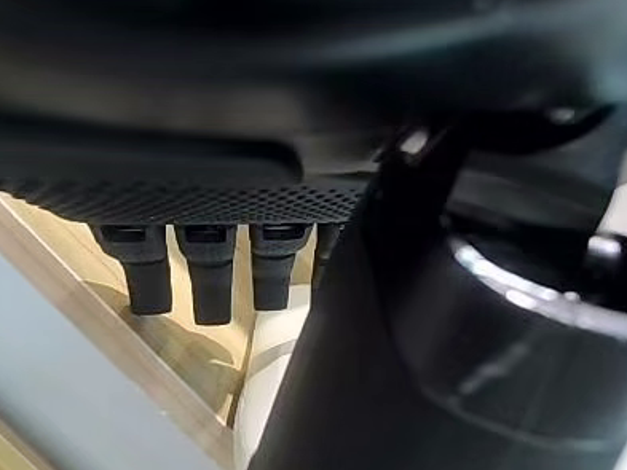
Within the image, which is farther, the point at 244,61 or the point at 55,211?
the point at 55,211

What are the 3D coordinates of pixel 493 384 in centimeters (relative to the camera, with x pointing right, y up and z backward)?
(2.2, -1.9, -6.1)

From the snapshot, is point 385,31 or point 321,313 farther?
point 321,313

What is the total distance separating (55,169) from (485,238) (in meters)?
0.06

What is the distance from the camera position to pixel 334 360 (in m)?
0.07

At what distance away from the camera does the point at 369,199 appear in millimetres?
69

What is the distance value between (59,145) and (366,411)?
56 millimetres

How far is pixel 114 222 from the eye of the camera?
3.50 inches

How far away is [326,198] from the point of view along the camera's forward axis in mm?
84

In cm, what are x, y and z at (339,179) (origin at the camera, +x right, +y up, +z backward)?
(0.4, 0.9, -7.9)

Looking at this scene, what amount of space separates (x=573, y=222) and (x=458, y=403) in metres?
0.03

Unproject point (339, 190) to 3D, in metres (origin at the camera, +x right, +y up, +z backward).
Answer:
(0.004, 0.007, -0.080)

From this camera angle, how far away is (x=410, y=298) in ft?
0.20

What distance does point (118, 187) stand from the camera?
0.243 feet

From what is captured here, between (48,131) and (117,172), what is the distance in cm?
1.1

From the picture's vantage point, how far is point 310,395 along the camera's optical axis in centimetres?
7.4

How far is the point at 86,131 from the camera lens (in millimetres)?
61

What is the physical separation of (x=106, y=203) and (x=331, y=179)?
0.124 feet

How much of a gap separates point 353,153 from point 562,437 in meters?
0.05

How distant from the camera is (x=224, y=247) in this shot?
0.438 ft

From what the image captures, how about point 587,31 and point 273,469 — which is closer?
point 587,31
